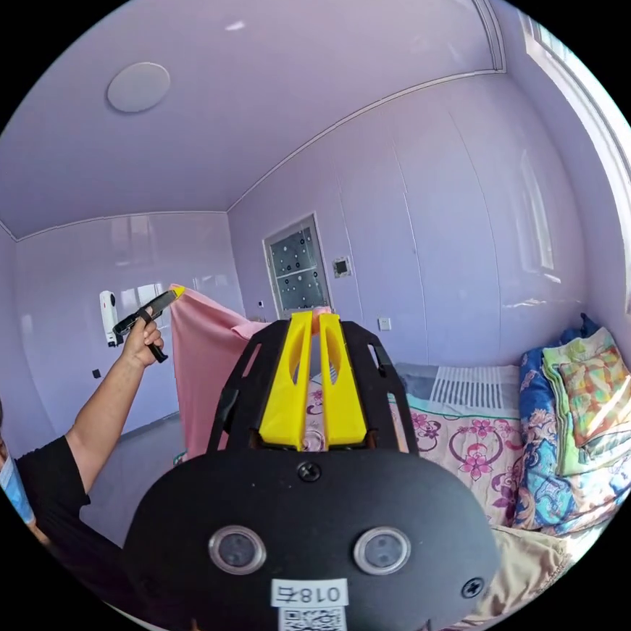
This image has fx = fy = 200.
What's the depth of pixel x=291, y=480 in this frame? 1.7 in
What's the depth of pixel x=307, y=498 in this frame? 1.5 in
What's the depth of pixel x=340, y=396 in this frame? 2.8 in
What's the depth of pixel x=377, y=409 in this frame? 2.6 in
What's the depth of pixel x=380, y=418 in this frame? 2.5 in
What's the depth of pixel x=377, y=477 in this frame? 1.7 in
